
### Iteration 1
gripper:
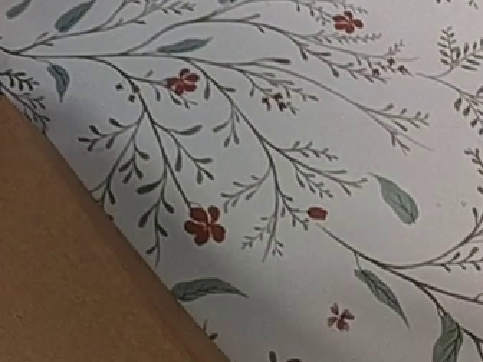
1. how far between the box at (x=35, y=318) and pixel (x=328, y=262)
around 11.6 cm
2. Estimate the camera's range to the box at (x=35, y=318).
around 15.1 cm
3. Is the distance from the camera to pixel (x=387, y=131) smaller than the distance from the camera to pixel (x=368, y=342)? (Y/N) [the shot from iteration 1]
N

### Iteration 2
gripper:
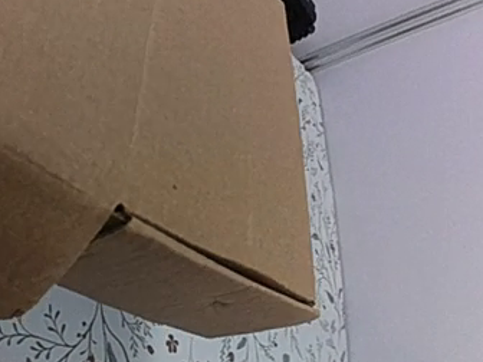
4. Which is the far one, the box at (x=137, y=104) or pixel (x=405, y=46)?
pixel (x=405, y=46)
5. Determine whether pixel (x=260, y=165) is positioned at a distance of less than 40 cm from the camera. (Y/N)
Y

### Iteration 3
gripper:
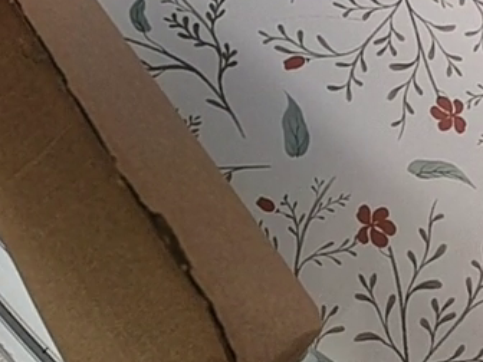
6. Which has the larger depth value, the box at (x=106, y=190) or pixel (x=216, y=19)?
pixel (x=216, y=19)
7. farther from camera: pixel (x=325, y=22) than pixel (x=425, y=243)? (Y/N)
Y
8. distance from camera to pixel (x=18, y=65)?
around 14.7 cm
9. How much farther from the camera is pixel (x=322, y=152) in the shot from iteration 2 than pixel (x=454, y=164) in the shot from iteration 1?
69.5 cm
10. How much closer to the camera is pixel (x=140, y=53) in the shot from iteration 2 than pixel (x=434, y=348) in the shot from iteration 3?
6.0 cm
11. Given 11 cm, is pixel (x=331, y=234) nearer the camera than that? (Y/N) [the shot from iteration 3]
N
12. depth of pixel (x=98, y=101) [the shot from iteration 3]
around 13.2 cm
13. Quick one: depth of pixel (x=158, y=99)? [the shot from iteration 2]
around 13.2 cm
